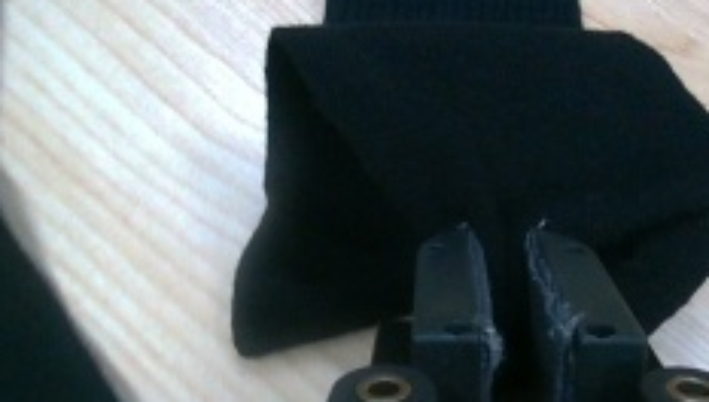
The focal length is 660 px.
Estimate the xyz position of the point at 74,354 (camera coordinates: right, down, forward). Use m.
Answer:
(-0.058, 0.033, 0.145)

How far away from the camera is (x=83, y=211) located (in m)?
0.165

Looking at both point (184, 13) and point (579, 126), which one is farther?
point (184, 13)

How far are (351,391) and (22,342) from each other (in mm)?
103

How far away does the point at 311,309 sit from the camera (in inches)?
5.02

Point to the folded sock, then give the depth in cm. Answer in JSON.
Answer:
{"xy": [491, 135], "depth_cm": 11.1}

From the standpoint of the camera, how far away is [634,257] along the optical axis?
109 mm

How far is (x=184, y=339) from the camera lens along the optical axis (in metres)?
0.148

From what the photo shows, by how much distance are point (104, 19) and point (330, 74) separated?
0.343 ft

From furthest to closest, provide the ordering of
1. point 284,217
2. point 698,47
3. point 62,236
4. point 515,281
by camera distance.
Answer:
1. point 698,47
2. point 62,236
3. point 284,217
4. point 515,281

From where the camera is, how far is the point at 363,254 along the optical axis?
119mm

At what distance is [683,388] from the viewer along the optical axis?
0.219 ft

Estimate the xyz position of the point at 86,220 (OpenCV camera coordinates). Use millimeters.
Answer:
(-62, 5, 164)

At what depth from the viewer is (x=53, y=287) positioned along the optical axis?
0.155m

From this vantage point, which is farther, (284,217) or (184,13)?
(184,13)

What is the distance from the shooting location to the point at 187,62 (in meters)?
0.187

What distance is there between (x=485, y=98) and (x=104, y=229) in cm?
9.6
